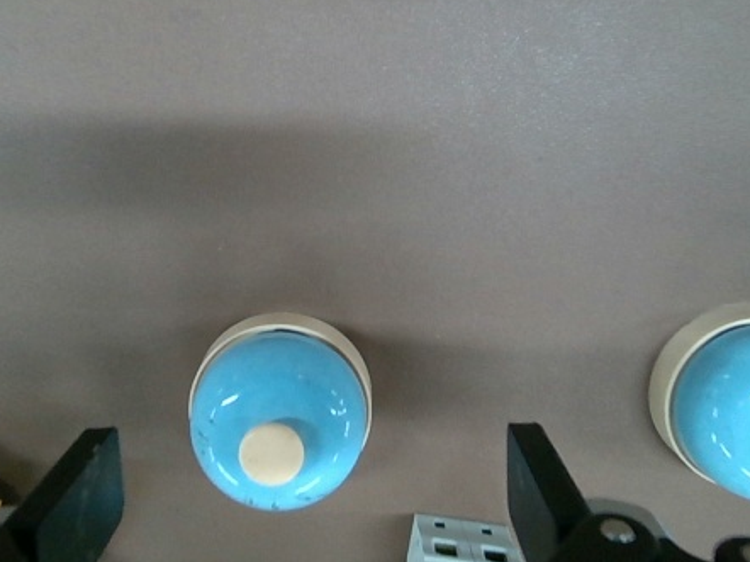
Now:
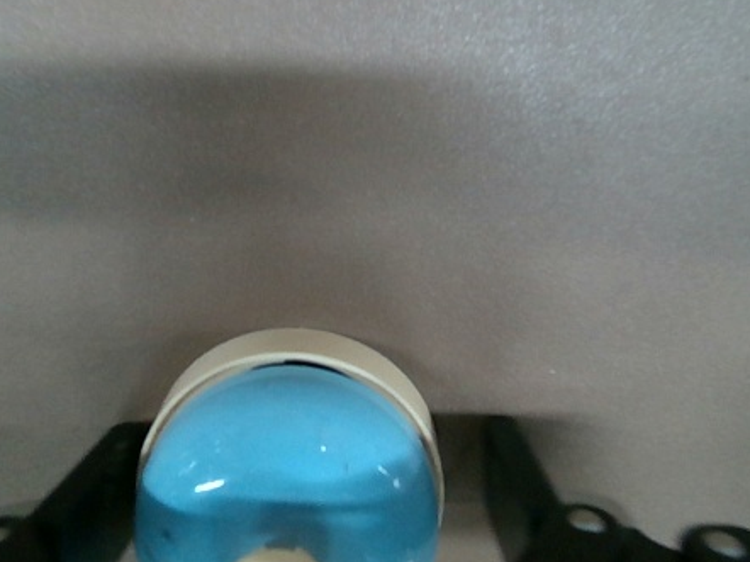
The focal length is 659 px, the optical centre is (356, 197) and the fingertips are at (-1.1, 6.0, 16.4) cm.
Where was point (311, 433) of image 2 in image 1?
[291, 368]
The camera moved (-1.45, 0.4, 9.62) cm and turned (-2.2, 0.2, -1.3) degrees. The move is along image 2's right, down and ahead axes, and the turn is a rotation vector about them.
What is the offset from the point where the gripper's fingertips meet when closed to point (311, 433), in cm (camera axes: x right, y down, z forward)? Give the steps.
In image 1: (291, 368)
Lens distortion: small
With the camera's turn undone = (291, 368) rotated by (2.2, -0.2, 1.3) degrees = (286, 340)
Parallax in y = 340 − 433 = -93 px
Pixels from centre = 340 − 197 = 143 px
Depth = (focal length × move down − pixels from centre × move ahead) ÷ parallax = (659 × 0.4 − 143 × 9.62) ÷ (-93) = (263.6 − 1375.66) ÷ (-93) = -1112.06 ÷ (-93) = 12.0 cm
Right of the camera = (x − centre x) × depth ÷ focal length = (311 − 356) × 12.0 ÷ 659 = -0.8 cm
Down from the camera = (y − centre y) × depth ÷ focal length = (433 − 197) × 12.0 ÷ 659 = 4.3 cm
From the fingertips = (right, down, depth) − fingertips = (-0.8, 4.3, 12.0) − (-1.1, 6.0, 16.4) = (0.3, -1.7, -4.4) cm
Between the fingers? no
